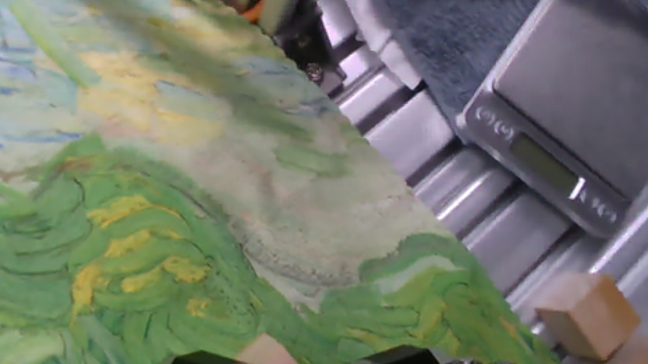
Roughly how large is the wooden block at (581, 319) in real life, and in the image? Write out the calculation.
Actual size ≈ 4.0 cm
Edge pixels: (560, 341), (615, 286)
Size in pixels = √((615 - 560)² + (341 - 286)²) = 78 px
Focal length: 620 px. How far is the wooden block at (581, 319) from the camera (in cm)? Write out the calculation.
Depth = focal length · actual size / size in pixels = 620 · 4.0 / 78 = 31.8 cm
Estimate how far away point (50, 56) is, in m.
0.29
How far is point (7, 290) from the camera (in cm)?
28.0
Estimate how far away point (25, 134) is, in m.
0.29
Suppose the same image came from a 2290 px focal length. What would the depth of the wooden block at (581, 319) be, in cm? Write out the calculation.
Depth = focal length · actual size / size in pixels = 2290 · 4.0 / 78 = 117.4 cm
